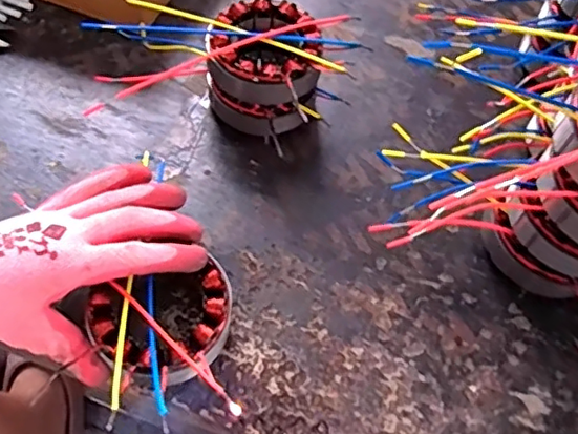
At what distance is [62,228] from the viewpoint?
35.8 centimetres

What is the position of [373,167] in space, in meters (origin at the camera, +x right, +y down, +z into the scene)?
(0.067, -0.040, 0.483)

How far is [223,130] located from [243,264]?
0.118m

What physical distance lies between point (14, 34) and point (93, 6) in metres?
0.071

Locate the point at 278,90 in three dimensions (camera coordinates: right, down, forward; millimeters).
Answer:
(-8, -93, 446)

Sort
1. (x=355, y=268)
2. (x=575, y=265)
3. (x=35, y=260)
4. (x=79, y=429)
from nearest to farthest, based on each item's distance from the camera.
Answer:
(x=35, y=260) < (x=575, y=265) < (x=355, y=268) < (x=79, y=429)

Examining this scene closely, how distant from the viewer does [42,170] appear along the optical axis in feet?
1.495

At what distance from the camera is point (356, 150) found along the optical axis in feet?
1.607

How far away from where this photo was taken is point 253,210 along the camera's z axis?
454 millimetres

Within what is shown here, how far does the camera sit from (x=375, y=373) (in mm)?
407

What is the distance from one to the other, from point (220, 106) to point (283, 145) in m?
0.061

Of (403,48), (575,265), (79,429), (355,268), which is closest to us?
(575,265)

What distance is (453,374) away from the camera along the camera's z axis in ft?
1.348

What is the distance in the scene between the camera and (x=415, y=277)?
441 millimetres

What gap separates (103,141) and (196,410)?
0.214 metres

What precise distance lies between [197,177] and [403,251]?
0.163 meters

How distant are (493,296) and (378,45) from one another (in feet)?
0.826

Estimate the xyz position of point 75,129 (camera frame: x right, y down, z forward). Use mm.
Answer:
(-168, -69, 474)

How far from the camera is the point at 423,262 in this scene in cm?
44.9

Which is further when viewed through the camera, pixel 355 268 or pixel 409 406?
pixel 355 268

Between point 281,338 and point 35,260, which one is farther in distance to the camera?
point 281,338

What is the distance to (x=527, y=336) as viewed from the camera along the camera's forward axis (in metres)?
0.427
